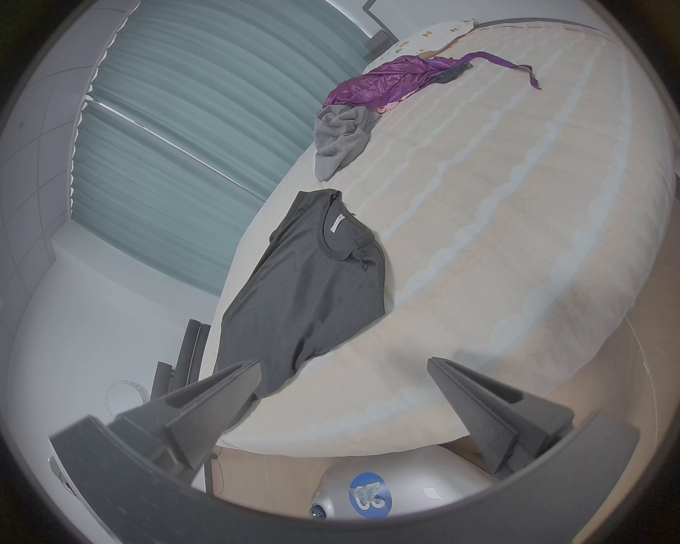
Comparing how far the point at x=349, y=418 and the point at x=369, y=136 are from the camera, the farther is the point at x=369, y=136.
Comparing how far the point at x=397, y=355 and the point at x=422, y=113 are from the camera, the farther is the point at x=422, y=113.
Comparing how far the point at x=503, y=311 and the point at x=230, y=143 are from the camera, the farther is the point at x=230, y=143.
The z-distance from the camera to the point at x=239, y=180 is 144.0 centimetres.
